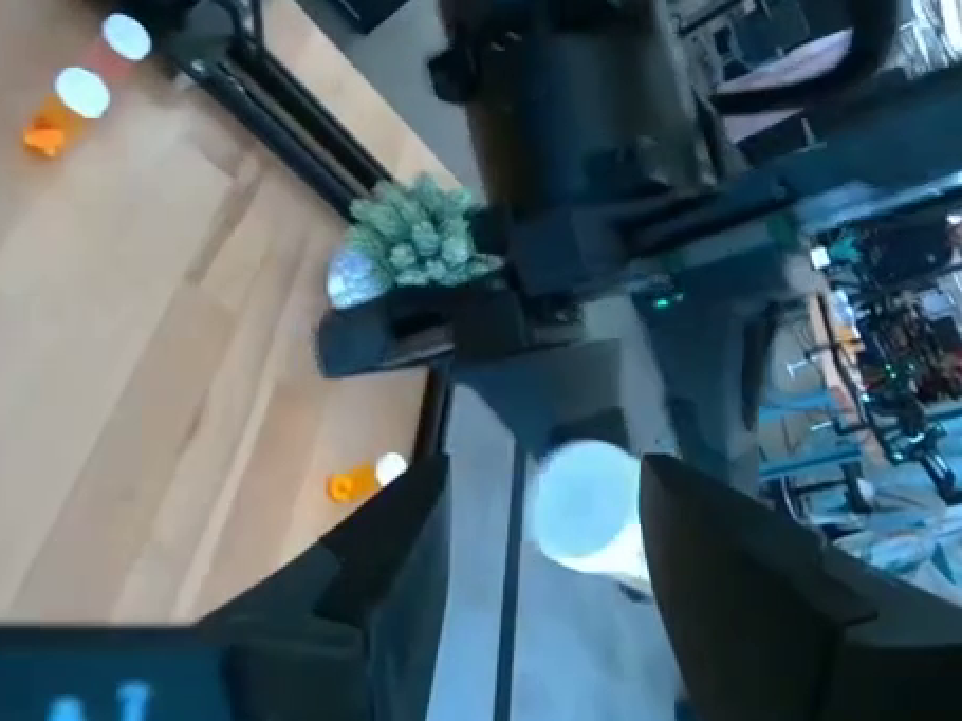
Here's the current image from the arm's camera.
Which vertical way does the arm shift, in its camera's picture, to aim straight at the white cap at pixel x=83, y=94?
up

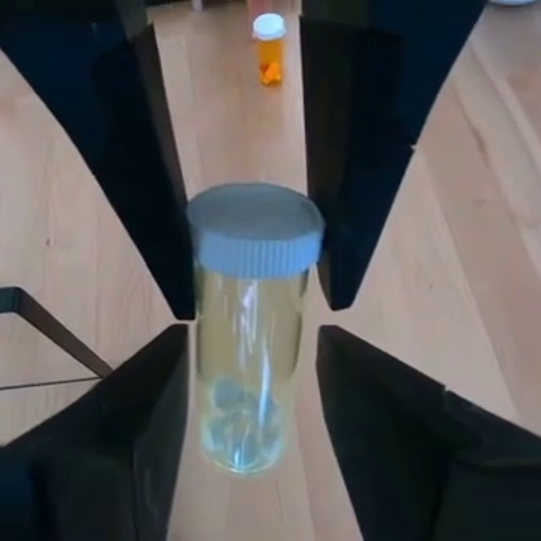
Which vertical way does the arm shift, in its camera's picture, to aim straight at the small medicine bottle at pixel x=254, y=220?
up

